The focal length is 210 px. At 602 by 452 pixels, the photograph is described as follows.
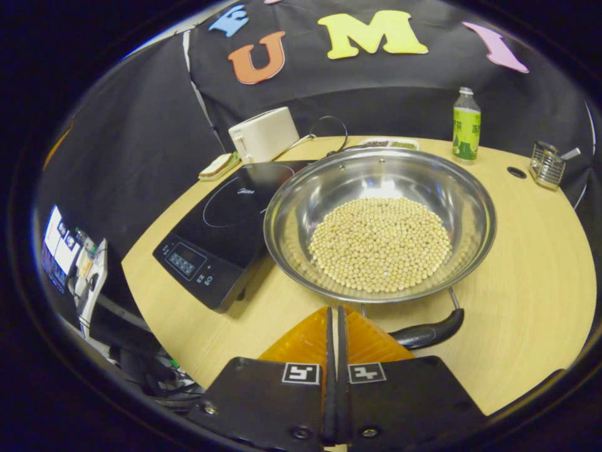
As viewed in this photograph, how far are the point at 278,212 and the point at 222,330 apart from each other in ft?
0.64

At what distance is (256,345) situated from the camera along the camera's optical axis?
0.19 m

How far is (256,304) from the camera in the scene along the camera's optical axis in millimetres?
237

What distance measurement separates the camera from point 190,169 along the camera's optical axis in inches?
35.06

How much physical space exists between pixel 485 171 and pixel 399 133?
0.39 meters

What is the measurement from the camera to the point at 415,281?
7.10 inches

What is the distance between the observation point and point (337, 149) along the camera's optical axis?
21.49 inches

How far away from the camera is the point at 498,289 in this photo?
13.2cm

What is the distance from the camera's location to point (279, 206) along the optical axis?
0.876 ft

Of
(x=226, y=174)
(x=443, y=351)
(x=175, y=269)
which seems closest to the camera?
(x=443, y=351)

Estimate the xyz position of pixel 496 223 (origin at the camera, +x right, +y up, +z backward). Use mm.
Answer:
(185, 5, -124)

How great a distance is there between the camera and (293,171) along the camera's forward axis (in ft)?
1.25

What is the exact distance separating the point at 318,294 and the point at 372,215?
0.478 feet

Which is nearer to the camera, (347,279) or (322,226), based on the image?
(347,279)

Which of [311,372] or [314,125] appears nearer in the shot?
[311,372]

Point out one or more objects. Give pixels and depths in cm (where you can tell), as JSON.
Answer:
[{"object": "steel pot", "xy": [324, 188], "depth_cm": 30.9}, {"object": "white toaster", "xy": [263, 133], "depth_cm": 51.5}, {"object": "black induction cooktop", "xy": [224, 220], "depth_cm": 31.5}, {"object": "sandwich plate", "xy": [217, 166], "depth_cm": 61.3}, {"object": "sectioned dish", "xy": [390, 143]}, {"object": "power cord", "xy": [347, 133]}]

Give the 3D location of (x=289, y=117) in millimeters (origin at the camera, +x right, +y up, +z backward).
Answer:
(-55, 424, -602)

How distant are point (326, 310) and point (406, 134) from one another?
714 millimetres
